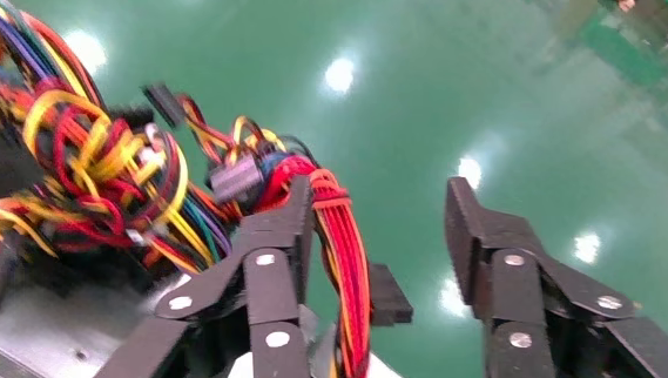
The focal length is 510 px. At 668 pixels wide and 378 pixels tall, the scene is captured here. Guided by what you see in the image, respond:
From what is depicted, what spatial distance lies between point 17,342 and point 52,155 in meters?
0.072

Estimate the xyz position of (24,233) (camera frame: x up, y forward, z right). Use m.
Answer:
(-0.016, 0.191, -0.115)

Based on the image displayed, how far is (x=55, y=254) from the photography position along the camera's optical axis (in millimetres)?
207

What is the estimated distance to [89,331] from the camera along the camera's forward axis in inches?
8.25

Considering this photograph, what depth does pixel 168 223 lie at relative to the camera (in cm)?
21.0

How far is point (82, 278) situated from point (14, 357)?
0.127 ft

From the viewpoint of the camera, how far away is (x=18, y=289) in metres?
0.205

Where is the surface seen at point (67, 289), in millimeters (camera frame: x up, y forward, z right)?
(-42, 214, -110)

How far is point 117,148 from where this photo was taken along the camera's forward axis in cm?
19.3

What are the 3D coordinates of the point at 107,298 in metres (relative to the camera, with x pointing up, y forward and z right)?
(-0.047, 0.221, -0.096)

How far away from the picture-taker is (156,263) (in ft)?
0.748

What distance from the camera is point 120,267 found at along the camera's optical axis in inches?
9.06

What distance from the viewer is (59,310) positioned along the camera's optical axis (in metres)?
0.208

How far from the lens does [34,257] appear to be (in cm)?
20.1
